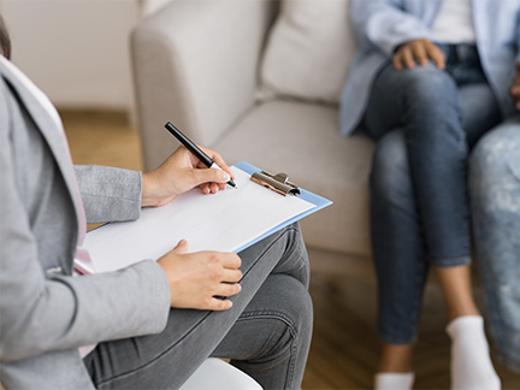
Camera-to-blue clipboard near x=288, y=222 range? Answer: 4.9 feet
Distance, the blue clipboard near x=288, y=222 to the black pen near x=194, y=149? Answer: 0.7 feet
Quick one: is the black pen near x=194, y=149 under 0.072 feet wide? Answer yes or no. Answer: yes
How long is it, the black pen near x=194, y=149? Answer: 0.5 feet
